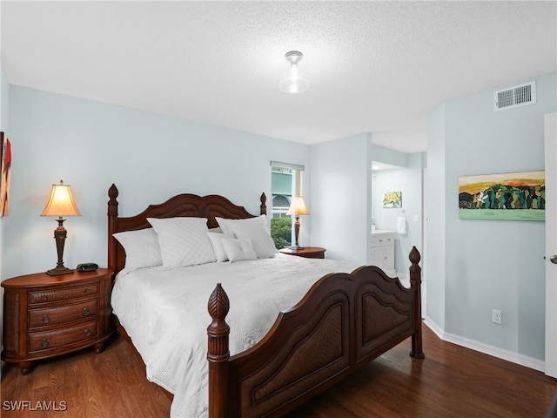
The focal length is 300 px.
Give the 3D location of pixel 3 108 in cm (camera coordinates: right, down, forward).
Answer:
(-231, -84, 249)

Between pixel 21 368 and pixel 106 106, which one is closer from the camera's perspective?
pixel 21 368

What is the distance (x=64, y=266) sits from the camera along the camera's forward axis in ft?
9.45

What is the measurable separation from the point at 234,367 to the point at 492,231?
272 cm

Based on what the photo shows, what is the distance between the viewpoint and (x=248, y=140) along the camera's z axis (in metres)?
4.45

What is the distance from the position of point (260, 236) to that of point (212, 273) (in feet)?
3.56

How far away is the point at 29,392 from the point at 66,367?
14.2 inches

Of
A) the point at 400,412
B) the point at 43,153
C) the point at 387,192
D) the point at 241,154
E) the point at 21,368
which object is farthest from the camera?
the point at 387,192

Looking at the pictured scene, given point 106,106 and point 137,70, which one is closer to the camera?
point 137,70

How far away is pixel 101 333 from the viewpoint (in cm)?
275

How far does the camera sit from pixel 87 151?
312 centimetres

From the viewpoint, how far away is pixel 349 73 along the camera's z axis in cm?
252

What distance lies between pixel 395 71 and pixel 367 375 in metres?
2.51

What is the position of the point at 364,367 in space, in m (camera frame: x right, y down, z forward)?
(0.73, 1.36, 2.55)

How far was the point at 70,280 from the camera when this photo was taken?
2.53 meters

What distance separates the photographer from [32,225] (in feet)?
9.25

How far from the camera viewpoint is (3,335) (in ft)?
7.95

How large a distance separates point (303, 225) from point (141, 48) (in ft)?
12.1

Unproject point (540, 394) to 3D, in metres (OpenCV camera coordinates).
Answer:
(1.90, 1.34, 2.16)

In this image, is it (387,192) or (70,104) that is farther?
(387,192)

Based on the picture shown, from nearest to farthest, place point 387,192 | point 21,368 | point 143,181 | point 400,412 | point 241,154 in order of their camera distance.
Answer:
point 400,412 → point 21,368 → point 143,181 → point 241,154 → point 387,192

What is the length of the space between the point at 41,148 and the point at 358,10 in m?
3.03

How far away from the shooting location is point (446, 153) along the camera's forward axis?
3166 mm
